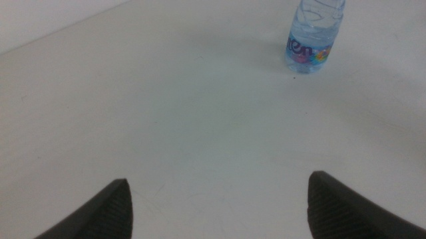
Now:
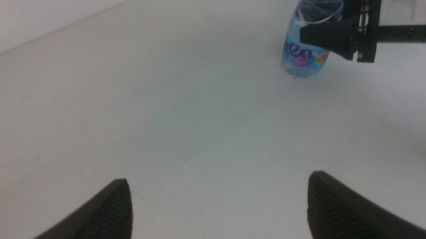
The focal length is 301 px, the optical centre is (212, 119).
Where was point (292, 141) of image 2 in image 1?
[292, 141]
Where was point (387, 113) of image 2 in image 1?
[388, 112]
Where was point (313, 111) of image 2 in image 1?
[313, 111]
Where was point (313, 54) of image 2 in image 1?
[314, 51]
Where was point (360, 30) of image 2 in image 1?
moved
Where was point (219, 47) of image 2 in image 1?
[220, 46]
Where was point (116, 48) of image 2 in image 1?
[117, 47]
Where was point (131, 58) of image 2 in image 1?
[131, 57]
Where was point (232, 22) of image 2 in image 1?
[233, 20]
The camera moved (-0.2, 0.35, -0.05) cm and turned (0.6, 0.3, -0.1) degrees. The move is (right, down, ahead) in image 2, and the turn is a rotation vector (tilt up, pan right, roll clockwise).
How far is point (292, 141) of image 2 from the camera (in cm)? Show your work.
In image 1: (292, 141)
Lens distortion: small
Without the rotation = (292, 141) rotated by (-0.6, -0.3, 0.1) degrees = (290, 144)
Parallax in y = 144 - 141 = 3 px, too small to triangulate
Depth by eye ≈ 40.1 cm
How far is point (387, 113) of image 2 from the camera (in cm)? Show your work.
In image 1: (388, 112)
Lens distortion: small
Without the rotation = (388, 112) rotated by (-0.6, -0.3, 0.1) degrees = (386, 115)
Parallax in y = 115 - 113 = 2 px, too small to triangulate
Depth by eye ≈ 42.2 cm
